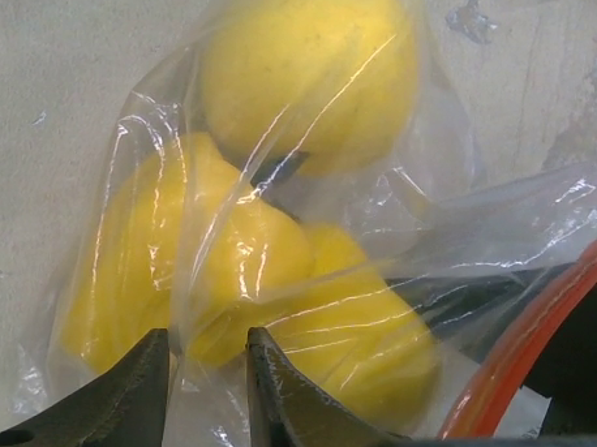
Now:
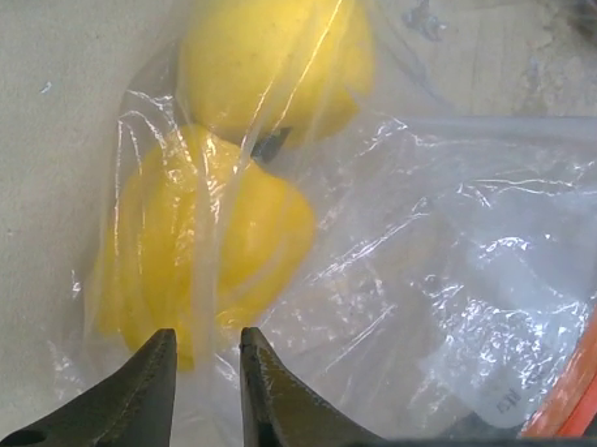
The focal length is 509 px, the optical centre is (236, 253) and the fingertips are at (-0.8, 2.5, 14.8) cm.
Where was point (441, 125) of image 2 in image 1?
[483, 143]
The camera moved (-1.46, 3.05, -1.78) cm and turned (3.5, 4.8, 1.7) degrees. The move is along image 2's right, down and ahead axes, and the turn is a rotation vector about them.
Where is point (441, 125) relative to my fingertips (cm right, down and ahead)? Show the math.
Match in image 1: (483, 143)
Lens distortion: small
Corrected for the turn = (483, 143) rotated by (-3.5, -4.8, -1.7) degrees = (427, 172)
Disparity in y = 172 - 125 = 47 px
Pixels from centre = 172 - 253 = -81 px
Depth = (focal length * move down - pixels from centre * move ahead) / disparity = (509 * 3.05 - (-81) * (-1.78)) / 47 = (1552.45 - 144.18) / 47 = 1408.27 / 47 = 30.0 cm
Right of the camera = (x - centre x) * depth / focal length = (441 - 236) * 30.0 / 509 = 12.1 cm
Down from the camera = (y - centre y) * depth / focal length = (125 - 253) * 30.0 / 509 = -7.5 cm
From the fingertips = (right, down, depth) - fingertips = (12.1, -7.5, 30.0) - (-0.8, 2.5, 14.8) = (12.9, -10.0, 15.2) cm
Between the fingers? no
